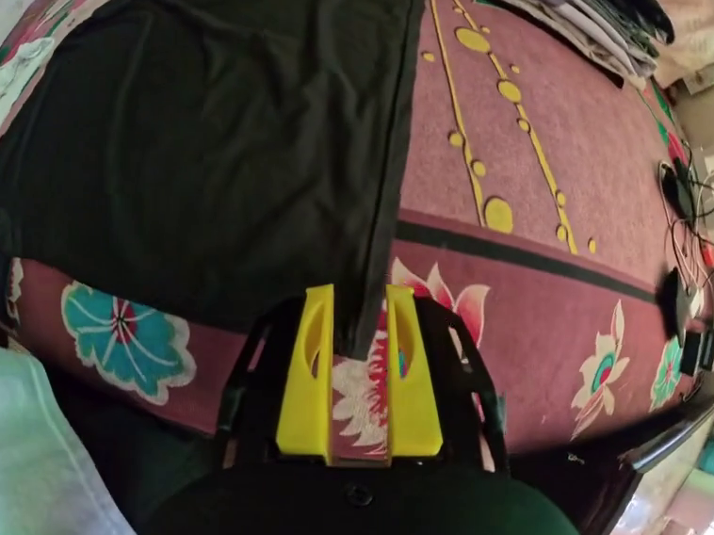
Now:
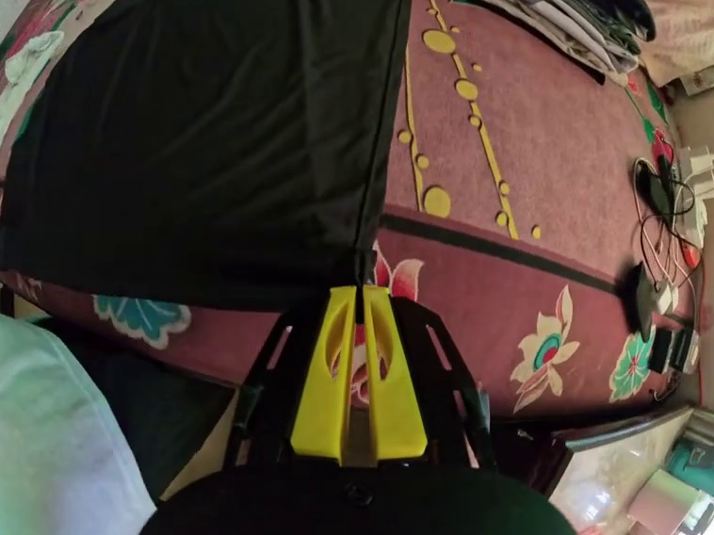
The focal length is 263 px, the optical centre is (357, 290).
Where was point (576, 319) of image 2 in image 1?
[627, 334]
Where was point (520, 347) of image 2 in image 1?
[581, 370]
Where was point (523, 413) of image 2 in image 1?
[580, 438]
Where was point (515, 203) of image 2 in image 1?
[571, 215]
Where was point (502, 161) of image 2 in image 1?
[556, 169]
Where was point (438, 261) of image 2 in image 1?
[504, 284]
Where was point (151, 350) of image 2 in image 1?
[147, 405]
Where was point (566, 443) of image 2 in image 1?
[633, 465]
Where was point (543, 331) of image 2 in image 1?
[601, 350]
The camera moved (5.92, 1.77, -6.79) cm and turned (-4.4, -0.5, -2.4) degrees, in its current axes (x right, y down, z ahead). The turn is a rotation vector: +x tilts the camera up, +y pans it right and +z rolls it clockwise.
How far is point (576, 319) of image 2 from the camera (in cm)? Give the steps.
Match in image 1: (627, 334)
Lens distortion: too large to triangulate
Depth by eye ≈ 35.0 cm
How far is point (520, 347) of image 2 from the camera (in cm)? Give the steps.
Match in image 1: (581, 370)
Lens distortion: too large to triangulate
Depth by eye ≈ 34.5 cm
